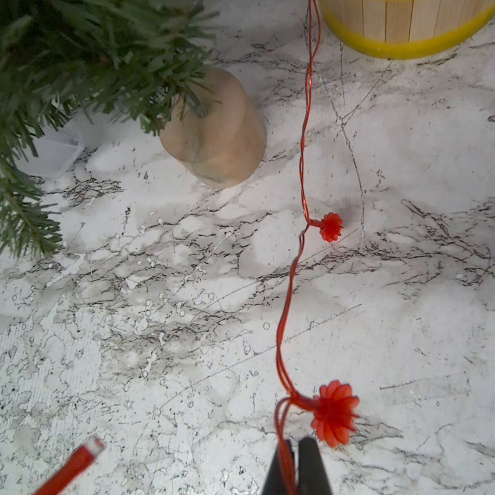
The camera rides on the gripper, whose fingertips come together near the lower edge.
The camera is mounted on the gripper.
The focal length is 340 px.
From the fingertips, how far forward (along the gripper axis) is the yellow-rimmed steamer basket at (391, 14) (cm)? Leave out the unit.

23.0

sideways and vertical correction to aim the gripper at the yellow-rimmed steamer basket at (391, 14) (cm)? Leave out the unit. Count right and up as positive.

[6.5, 13.1]

